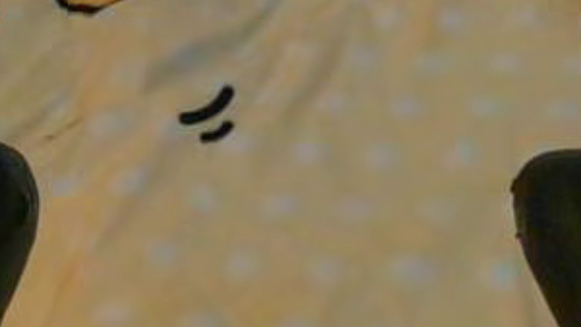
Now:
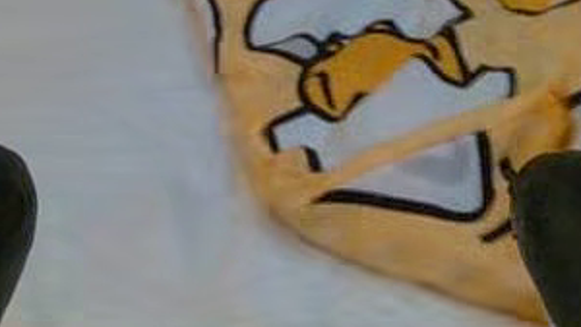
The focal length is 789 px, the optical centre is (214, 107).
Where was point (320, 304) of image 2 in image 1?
out of view
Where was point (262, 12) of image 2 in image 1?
out of view
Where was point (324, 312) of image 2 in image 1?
out of view
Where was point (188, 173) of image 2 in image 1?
out of view
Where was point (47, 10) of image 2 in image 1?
out of view
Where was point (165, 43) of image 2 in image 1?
out of view
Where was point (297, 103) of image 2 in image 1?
out of view
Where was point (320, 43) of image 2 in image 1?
out of view
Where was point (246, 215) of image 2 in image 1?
out of view
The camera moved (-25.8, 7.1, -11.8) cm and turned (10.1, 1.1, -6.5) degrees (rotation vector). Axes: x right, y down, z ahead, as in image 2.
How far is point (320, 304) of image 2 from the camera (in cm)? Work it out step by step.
Same point in image 1: out of view, so can't triangulate
Depth ≈ 31.5 cm
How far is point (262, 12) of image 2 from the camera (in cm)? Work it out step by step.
Same point in image 1: out of view, so can't triangulate
Depth ≈ 48.9 cm
